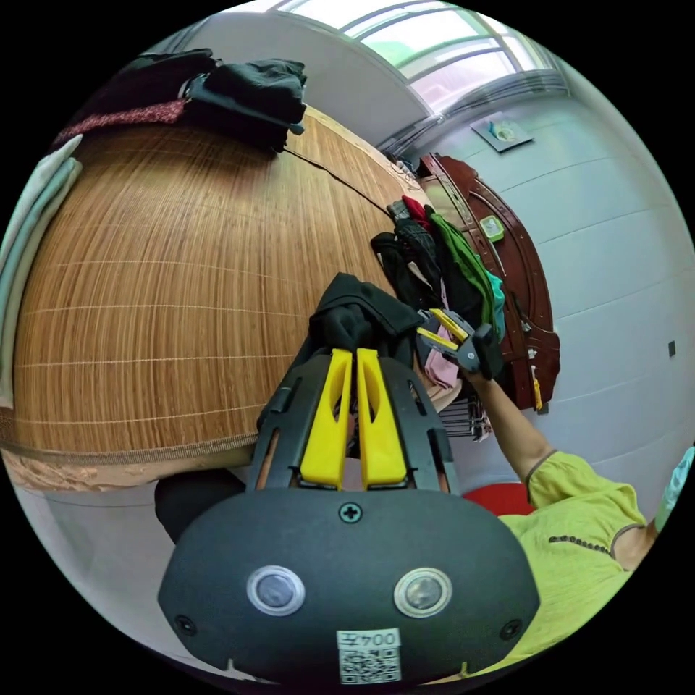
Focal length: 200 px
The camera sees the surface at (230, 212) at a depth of 30.7 centimetres.
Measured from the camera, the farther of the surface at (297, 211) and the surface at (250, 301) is the surface at (297, 211).
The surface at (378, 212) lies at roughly 76.1 centimetres from the camera.
